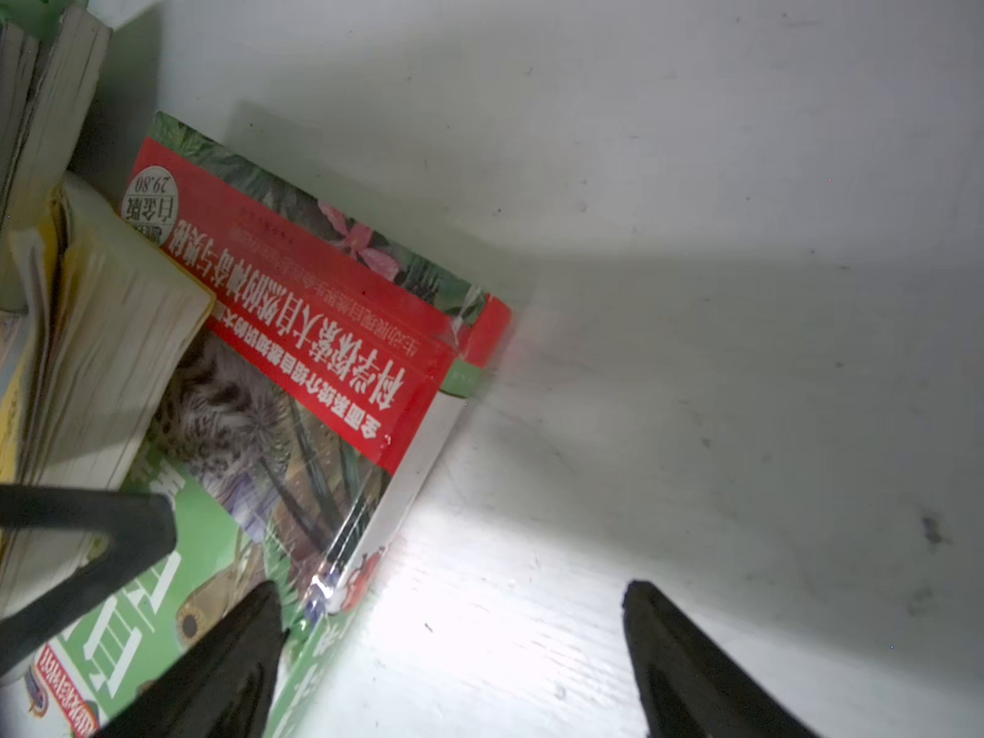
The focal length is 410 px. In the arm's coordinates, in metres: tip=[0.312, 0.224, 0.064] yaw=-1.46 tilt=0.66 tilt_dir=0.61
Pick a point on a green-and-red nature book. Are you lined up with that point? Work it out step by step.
Green-and-red nature book: at (298, 357)
Where the gripper would land if lowered straight down: (504, 535)
Gap right in the picture ≈ -0.067 m
Gap up in the picture ≈ 0.059 m
Picture right, in the arm's axes = (cos(yaw), sin(yaw)) = (cos(-1.46), sin(-1.46)) = (0.111, -0.994)
Picture up, in the arm's axes = (-sin(yaw), cos(yaw)) = (0.994, 0.111)
Move = gap right × picture right + gap up × picture up = -0.067 × (0.111, -0.994) + 0.059 × (0.994, 0.111) = (0.051, 0.073) m
Target = tip + move = (0.312, 0.224) + (0.051, 0.073) = (0.363, 0.297) m
Length of the move = √(0.051² + 0.073²) = 0.089 m
Lined up (within 0.02 m)? 0.089 ≥ 0.02, so no
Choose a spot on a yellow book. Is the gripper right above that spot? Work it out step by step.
Yellow book: at (107, 357)
Where the gripper would land if lowered straight down: (504, 535)
Gap right in the picture ≈ -0.126 m
Gap up in the picture ≈ 0.057 m
Picture right, in the arm's axes = (cos(yaw), sin(yaw)) = (cos(-1.46), sin(-1.46)) = (0.111, -0.994)
Picture up, in the arm's axes = (-sin(yaw), cos(yaw)) = (0.994, 0.111)
Move = gap right × picture right + gap up × picture up = -0.126 × (0.111, -0.994) + 0.057 × (0.994, 0.111) = (0.043, 0.132) m
Target = tip + move = (0.312, 0.224) + (0.043, 0.132) = (0.355, 0.356) m
Length of the move = √(0.043² + 0.132²) = 0.139 m
Lined up (within 0.02 m)? 0.139 ≥ 0.02, so no
